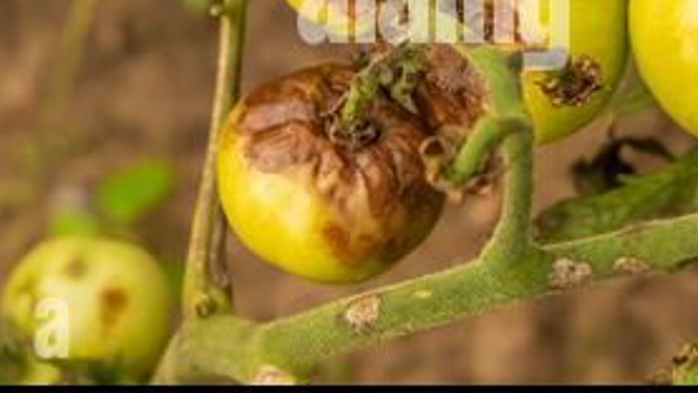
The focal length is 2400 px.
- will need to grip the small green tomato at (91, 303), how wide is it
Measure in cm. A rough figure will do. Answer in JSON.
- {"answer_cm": 4}
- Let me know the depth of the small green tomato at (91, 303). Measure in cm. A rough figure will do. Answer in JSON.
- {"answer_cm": 63}
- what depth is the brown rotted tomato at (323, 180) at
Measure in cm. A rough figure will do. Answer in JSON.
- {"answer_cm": 54}
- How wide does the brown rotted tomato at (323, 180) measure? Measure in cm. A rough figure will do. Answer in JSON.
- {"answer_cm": 5}
